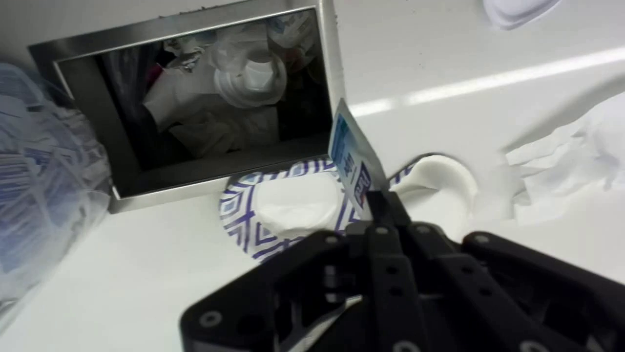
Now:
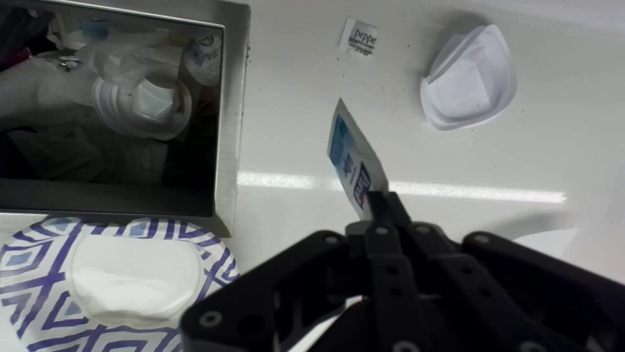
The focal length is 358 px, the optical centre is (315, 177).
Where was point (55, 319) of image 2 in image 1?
[260, 238]
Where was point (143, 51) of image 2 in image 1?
[238, 36]
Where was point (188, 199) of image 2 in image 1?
[314, 143]
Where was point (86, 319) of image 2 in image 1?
[275, 237]
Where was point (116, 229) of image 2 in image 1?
[284, 173]
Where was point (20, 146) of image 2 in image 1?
[178, 137]
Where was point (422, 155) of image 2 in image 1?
[495, 56]
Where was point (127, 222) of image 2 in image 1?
[289, 167]
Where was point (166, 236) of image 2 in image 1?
[315, 171]
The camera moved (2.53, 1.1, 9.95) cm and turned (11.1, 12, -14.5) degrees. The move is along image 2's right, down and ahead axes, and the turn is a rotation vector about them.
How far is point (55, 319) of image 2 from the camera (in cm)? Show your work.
Same point in image 1: (260, 238)
Lens distortion: small
With the camera's turn undone = (260, 238) rotated by (-11.1, -12, 14.5) degrees = (150, 290)
Disparity in x = 150 - 55 = 95 px
Pixels from centre = 150 - 315 = -165 px
Depth = (focal length × move right - pixels from centre × move ahead) / disparity = (358 × 2.53 - (-165) × 9.95) / 95 = (905.74 - (-1641.75)) / 95 = 2547.49 / 95 = 26.8 cm
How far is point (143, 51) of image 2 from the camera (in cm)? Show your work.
Same point in image 1: (238, 36)
Lens distortion: small
With the camera's turn undone = (238, 36) rotated by (-11.1, -12, 14.5) degrees = (193, 81)
Disparity in x = 193 - 143 = 50 px
Pixels from centre = 193 - 315 = -122 px
Depth = (focal length × move right - pixels from centre × move ahead) / disparity = (358 × 2.53 - (-122) × 9.95) / 50 = (905.74 - (-1213.9)) / 50 = 2119.64 / 50 = 42.4 cm
